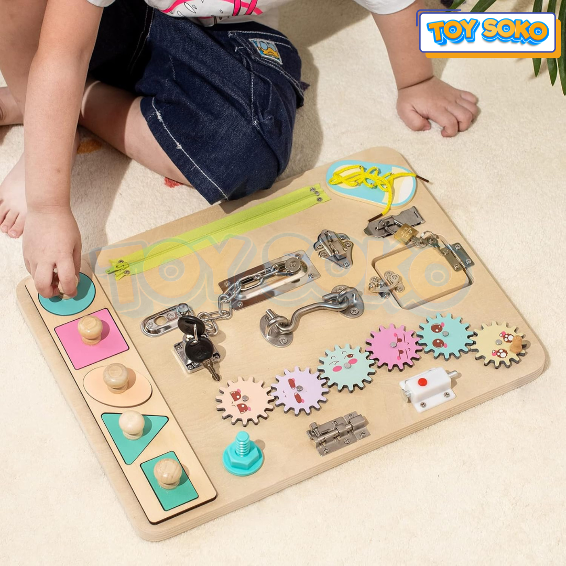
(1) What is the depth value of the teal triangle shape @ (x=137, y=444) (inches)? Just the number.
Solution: 39.1
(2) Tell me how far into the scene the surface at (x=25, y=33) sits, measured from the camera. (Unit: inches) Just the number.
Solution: 42.3
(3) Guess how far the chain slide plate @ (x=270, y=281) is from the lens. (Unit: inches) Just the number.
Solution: 42.7
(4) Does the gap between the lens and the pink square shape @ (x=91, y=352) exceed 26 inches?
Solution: Yes.
